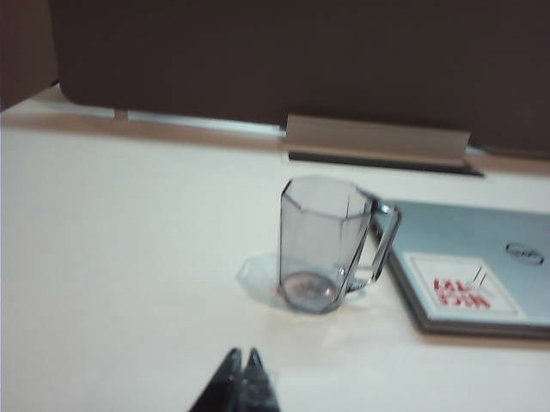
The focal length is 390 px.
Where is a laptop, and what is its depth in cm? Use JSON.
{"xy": [470, 268], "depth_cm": 41.1}
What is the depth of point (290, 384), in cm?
28.5
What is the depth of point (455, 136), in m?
0.785
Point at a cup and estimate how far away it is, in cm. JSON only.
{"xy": [323, 259], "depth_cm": 32.0}
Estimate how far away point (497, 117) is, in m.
0.789
